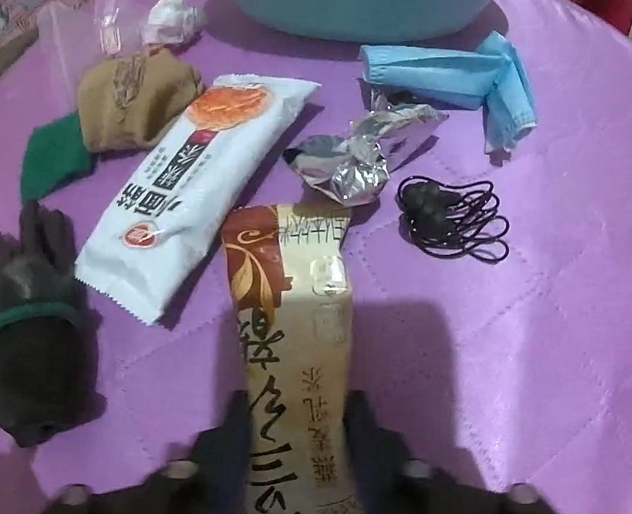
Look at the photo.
Which one is closer to the lens, pixel (469, 442) or pixel (152, 385), in this image?
pixel (469, 442)

Find the depth of pixel (339, 287).
0.128 m

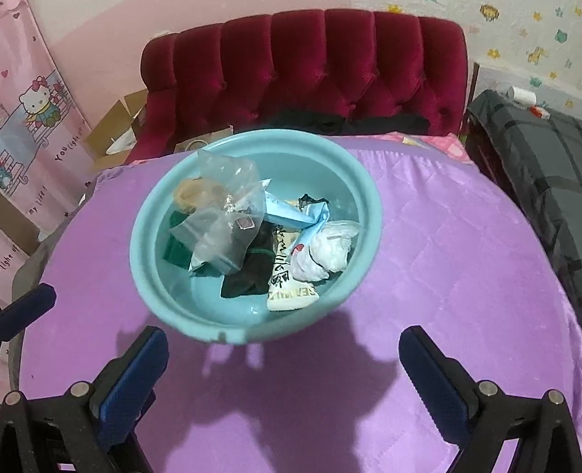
Which one is closer to the lens, pixel (382, 373) or pixel (149, 213), in this image?
pixel (382, 373)

Find the depth of pixel (423, 442).
0.202 m

